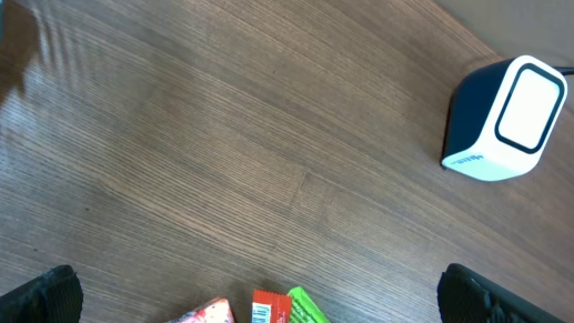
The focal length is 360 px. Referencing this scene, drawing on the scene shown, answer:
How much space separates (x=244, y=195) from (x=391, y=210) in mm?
167

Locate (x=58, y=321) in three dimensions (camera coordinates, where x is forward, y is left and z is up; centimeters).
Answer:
(8.2, 5.5, -3.8)

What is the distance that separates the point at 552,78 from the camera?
398mm

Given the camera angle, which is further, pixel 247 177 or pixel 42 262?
pixel 247 177

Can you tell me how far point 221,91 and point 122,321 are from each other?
214 mm

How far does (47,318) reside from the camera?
7.8 centimetres

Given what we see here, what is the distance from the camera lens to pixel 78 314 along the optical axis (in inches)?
3.64

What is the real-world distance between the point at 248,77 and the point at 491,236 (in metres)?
0.352

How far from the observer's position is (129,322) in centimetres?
28.0

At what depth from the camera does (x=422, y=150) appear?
429 mm

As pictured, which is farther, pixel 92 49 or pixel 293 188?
pixel 293 188

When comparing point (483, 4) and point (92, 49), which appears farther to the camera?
point (483, 4)

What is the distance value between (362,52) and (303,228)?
0.209m

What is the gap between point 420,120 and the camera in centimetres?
43.4

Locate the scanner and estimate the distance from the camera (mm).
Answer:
(511,121), 388 mm

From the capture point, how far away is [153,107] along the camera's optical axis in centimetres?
30.9

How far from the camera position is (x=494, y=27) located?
0.483 m

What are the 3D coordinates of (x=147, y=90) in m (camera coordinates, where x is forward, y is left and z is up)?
(0.309, 0.124, 0.063)
